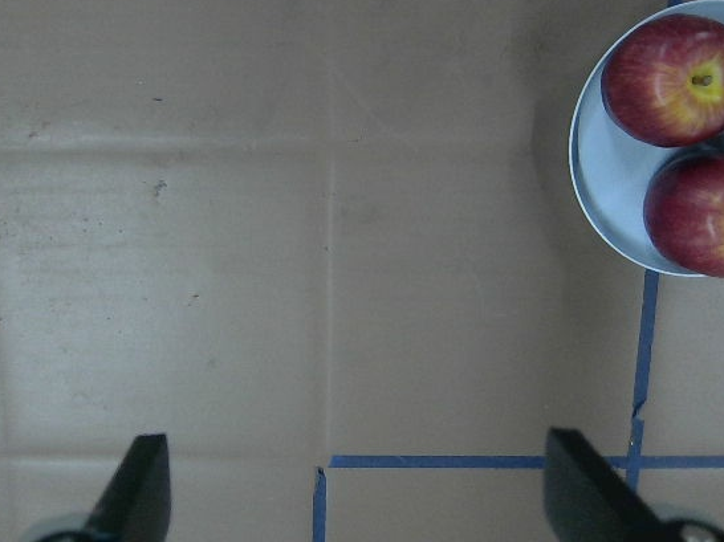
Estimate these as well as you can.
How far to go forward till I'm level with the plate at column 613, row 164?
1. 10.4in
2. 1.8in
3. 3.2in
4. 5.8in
1
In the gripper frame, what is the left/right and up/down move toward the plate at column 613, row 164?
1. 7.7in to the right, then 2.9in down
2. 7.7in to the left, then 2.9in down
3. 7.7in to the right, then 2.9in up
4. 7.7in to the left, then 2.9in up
3
